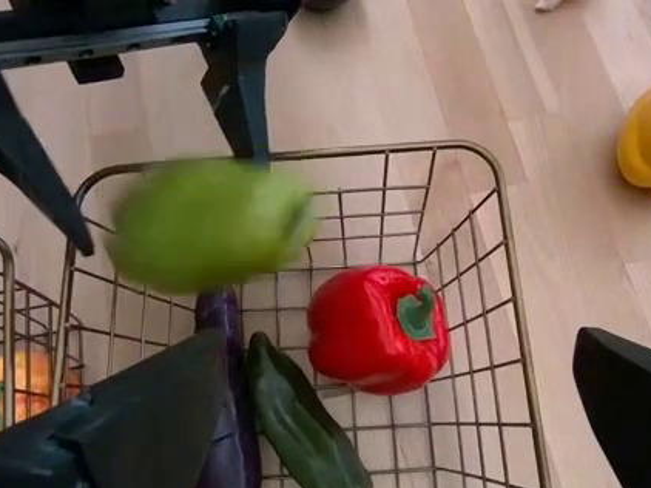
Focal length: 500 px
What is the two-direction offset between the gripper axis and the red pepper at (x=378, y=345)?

right by 5mm and down by 72mm

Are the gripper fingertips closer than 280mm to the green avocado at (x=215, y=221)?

yes

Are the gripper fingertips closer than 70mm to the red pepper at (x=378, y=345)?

no

